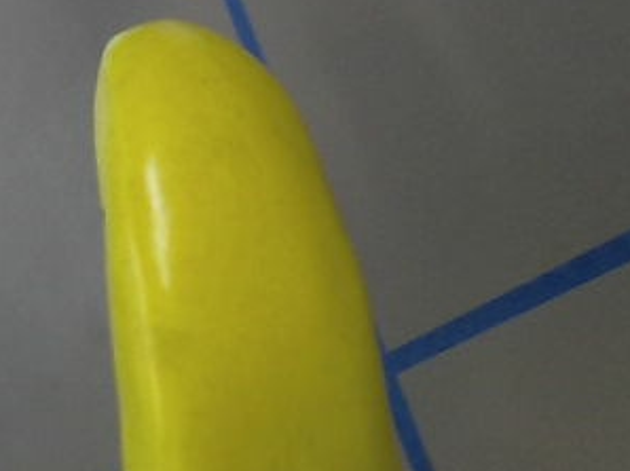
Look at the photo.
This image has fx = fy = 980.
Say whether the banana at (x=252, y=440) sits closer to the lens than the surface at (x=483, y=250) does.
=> yes
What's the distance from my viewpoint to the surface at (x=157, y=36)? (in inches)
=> I'd estimate 5.8 in.
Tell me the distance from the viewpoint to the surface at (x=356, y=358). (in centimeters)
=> Close to 12.2 cm.
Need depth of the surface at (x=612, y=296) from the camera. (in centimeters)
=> About 37.2 cm.
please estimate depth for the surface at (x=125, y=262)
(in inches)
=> 4.9 in, roughly.
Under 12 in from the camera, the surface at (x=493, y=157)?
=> no
